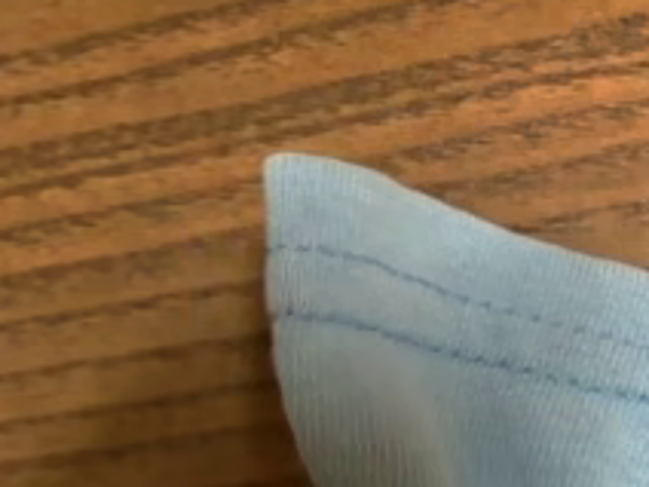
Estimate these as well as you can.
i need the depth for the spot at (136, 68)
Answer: 12.8 centimetres
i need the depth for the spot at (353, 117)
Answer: 12.2 centimetres
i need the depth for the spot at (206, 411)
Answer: 11.1 centimetres
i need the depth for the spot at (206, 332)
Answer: 11.4 centimetres
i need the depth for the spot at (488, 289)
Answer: 10.9 centimetres
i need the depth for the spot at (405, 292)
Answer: 11.1 centimetres
